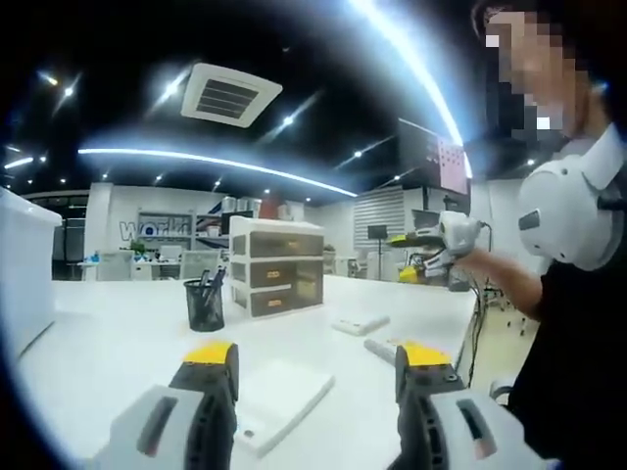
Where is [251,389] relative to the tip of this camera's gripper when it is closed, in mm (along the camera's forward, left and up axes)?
(61, 72, -108)

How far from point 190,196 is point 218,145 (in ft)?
7.60

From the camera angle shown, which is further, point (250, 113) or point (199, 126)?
point (199, 126)

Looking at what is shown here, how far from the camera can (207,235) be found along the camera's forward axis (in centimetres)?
459.7

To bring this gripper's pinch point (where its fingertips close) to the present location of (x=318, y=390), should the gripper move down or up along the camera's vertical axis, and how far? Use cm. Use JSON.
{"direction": "down", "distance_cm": 10.4}

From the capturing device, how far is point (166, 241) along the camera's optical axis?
4.01 m

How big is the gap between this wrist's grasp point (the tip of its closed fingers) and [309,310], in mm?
440

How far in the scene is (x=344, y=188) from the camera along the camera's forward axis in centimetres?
543.0

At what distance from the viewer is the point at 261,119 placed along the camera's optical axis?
2.48 metres

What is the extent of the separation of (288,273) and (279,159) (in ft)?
12.54

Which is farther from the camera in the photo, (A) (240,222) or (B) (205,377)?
(A) (240,222)

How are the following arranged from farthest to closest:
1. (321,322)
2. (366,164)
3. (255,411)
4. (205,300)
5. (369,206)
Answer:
(369,206) → (366,164) → (321,322) → (205,300) → (255,411)

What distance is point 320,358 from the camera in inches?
11.28

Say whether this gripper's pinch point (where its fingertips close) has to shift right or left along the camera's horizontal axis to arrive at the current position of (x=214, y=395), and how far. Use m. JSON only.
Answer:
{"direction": "left", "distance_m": 0.038}

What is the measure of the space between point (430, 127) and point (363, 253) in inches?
139.61

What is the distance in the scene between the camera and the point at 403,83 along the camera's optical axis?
1676 millimetres

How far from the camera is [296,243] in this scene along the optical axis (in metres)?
0.53

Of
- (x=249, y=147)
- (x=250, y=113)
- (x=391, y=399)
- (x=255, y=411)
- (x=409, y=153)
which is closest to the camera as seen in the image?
(x=255, y=411)

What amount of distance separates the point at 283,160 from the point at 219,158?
1272 millimetres

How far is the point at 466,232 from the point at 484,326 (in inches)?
99.53

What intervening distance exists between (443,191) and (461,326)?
92.5 centimetres

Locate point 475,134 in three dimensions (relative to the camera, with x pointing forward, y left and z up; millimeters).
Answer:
(2236, -2581, 1872)

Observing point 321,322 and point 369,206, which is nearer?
point 321,322

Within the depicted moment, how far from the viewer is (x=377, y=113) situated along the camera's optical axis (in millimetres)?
2349

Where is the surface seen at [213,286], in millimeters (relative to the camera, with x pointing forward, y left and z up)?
(380, 214, -76)

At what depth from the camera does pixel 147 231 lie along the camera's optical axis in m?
3.72

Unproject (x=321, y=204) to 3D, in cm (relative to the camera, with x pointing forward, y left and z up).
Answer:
(634.0, -12.9, 139.9)
